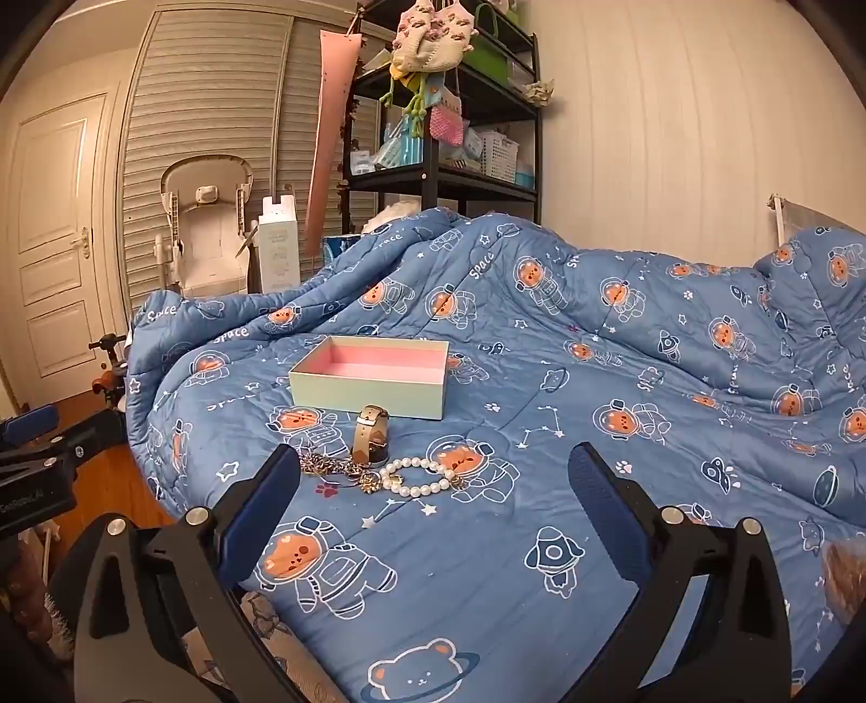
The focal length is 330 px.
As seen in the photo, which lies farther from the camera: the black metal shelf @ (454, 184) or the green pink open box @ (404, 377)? black metal shelf
